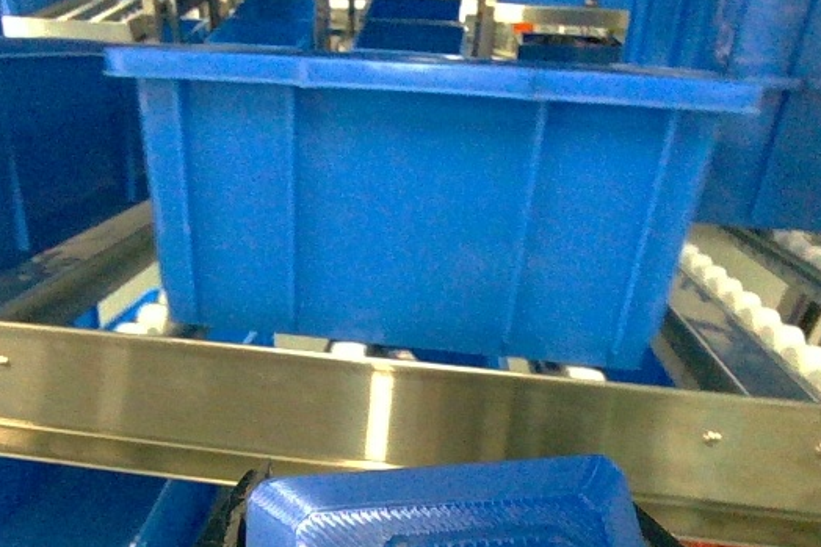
- How far does the blue bin @ (422, 202) extend at its longest?
- 30.5 centimetres
- Width of the blue bin @ (422, 202) please.
- 16.4 centimetres
- The blue bin @ (422, 202) — depth?
- 35.8 centimetres
